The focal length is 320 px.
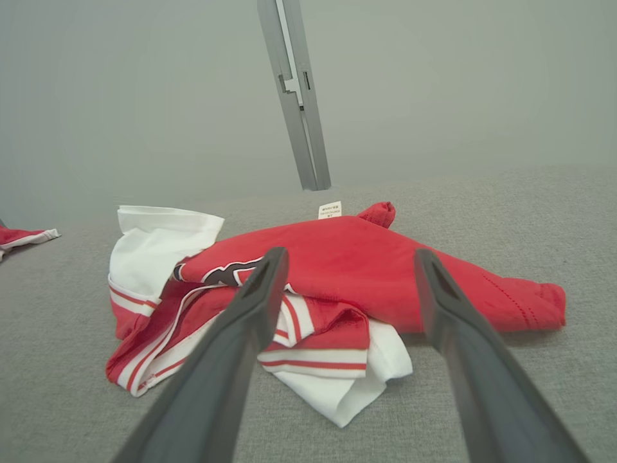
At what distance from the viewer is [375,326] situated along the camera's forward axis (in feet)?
0.659

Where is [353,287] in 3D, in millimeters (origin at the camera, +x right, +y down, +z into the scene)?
(30, 38, 210)

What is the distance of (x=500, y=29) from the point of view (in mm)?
556

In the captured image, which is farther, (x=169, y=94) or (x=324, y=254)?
(x=169, y=94)

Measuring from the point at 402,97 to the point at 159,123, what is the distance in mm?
559

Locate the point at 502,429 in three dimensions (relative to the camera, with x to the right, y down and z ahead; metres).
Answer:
(0.036, 0.037, 0.054)

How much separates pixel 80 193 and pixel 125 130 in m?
0.260

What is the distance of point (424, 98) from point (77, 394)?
701 mm

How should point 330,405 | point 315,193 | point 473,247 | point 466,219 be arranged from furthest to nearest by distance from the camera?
point 315,193, point 466,219, point 473,247, point 330,405

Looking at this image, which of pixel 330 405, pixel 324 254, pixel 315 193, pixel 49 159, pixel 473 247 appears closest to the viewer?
pixel 330 405

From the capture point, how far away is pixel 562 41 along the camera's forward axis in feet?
1.794

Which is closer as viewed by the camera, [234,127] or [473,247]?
[473,247]

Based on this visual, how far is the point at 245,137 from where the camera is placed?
756 mm

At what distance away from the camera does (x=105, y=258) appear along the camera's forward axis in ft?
1.352

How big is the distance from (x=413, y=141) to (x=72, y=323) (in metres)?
0.662

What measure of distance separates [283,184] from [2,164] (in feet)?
2.542

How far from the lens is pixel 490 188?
1.254 ft

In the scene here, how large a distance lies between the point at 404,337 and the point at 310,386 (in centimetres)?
7.5

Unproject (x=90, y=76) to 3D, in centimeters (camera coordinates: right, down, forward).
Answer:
(-48.5, -34.6, 73.9)

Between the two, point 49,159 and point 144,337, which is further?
point 49,159

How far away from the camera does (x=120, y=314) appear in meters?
0.290

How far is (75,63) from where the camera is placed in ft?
2.391

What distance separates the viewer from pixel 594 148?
636 millimetres
